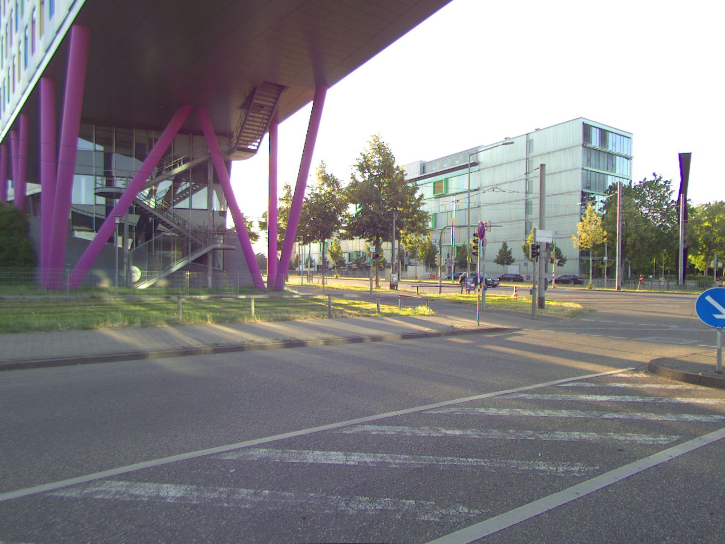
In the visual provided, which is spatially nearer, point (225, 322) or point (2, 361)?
point (2, 361)

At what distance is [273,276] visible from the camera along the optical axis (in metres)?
32.8

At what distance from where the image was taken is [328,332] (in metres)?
11.1

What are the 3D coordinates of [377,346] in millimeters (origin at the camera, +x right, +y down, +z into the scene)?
(321, 1555, 9730)

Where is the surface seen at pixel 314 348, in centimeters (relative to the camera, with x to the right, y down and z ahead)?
(-102, 155, 941)

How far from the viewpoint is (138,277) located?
104 feet

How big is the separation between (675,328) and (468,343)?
756 centimetres

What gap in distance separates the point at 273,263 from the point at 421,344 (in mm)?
24078

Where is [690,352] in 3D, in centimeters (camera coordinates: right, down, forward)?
(613, 144, 849)

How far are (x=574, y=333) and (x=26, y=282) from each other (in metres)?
29.3

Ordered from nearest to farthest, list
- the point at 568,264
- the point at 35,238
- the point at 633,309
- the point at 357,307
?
1. the point at 357,307
2. the point at 633,309
3. the point at 35,238
4. the point at 568,264

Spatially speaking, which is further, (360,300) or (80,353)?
(360,300)

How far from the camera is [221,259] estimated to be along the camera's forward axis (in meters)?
35.9

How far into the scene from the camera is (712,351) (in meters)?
8.46

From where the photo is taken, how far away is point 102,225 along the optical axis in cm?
2674

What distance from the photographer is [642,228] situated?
2386 inches

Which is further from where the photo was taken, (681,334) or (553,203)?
(553,203)

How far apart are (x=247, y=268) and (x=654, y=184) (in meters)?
63.5

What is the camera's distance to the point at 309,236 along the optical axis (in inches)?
1893

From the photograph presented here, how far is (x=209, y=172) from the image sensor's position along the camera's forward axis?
1272 inches

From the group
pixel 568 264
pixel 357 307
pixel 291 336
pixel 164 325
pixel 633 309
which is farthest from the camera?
pixel 568 264

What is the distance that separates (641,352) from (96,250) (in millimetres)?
34226

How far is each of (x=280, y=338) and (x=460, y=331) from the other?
5521 millimetres
